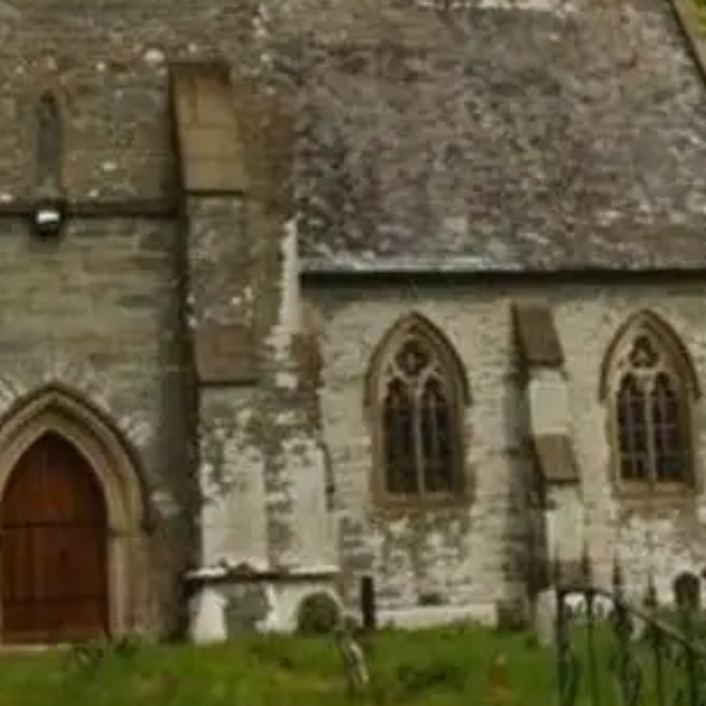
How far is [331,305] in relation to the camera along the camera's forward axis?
29530 mm

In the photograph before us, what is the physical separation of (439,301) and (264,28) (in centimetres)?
491

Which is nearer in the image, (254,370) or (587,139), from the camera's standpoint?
(254,370)

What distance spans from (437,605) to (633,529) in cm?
335

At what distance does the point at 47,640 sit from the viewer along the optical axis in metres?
26.4

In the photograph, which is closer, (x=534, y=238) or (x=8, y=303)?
(x=8, y=303)

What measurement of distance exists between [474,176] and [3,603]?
9901mm

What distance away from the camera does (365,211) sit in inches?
1195

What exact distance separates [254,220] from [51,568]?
5086mm

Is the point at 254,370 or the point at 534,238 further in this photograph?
the point at 534,238

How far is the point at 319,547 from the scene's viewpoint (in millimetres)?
26607

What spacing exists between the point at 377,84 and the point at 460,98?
136 cm

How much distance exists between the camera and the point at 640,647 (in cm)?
2040

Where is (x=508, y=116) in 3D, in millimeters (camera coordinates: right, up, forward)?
(2428, 3682, 32614)

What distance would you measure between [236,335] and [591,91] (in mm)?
9949

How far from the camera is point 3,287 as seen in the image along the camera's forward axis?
2614cm

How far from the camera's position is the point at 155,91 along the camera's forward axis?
27.1m

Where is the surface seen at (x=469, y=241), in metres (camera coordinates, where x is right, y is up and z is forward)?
(1.69, 1.62, 30.49)

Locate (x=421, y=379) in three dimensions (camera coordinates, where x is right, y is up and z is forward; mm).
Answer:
(969, -374, 30028)

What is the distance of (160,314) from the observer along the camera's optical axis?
26.6m

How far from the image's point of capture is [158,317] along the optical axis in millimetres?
26604
